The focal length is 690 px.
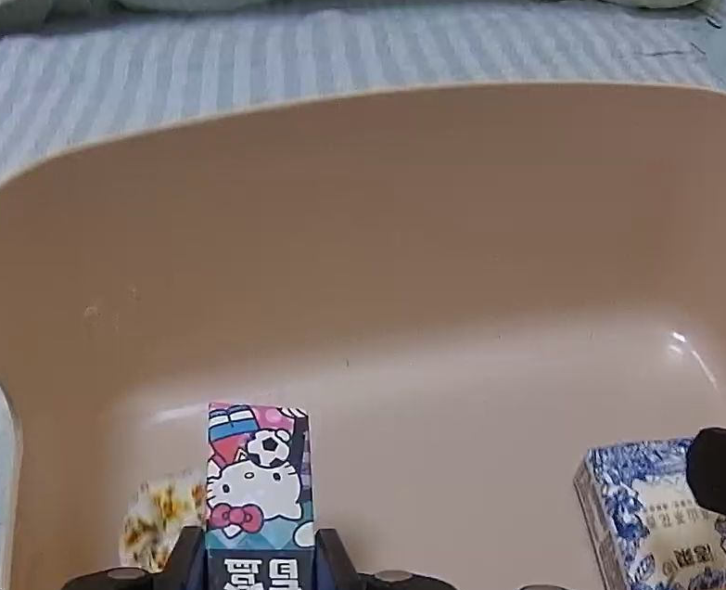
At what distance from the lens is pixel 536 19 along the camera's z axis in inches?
23.13

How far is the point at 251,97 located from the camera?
0.480 m

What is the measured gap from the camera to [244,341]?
26.7 cm

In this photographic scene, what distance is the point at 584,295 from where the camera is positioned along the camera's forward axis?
29.3cm

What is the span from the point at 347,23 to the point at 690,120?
15.79 inches

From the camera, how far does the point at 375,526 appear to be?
23.4 centimetres

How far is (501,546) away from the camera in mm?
228

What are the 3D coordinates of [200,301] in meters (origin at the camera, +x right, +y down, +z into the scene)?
(-0.060, 0.002, 0.252)

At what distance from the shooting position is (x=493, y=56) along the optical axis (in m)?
0.527

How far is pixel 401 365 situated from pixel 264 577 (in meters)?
0.160

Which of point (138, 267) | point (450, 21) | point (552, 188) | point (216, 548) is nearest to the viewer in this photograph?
point (216, 548)

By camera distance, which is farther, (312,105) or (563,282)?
(563,282)

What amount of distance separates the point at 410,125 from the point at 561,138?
5.9cm

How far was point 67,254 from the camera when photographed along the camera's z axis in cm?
21.7

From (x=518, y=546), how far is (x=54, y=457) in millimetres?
163

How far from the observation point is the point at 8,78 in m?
0.495

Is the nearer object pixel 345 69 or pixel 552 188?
pixel 552 188

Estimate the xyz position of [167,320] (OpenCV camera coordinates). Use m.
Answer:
(-0.073, 0.009, 0.252)

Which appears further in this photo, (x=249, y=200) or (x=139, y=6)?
(x=139, y=6)

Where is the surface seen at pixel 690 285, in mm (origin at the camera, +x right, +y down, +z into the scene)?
(147, -8, 287)

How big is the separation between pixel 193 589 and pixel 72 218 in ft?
0.476

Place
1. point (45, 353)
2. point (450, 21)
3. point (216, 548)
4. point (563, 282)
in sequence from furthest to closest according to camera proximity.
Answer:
1. point (450, 21)
2. point (563, 282)
3. point (45, 353)
4. point (216, 548)

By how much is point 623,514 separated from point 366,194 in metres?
0.141
